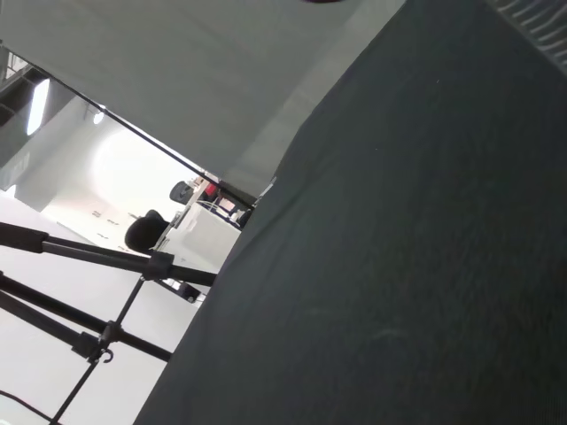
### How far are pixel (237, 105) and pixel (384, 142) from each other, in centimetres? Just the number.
87.3

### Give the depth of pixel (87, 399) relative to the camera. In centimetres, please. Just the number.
233.8

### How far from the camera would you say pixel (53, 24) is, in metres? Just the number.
1.186

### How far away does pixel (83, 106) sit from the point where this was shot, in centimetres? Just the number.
716.7

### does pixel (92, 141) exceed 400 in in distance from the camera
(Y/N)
N

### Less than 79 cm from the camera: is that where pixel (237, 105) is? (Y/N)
N

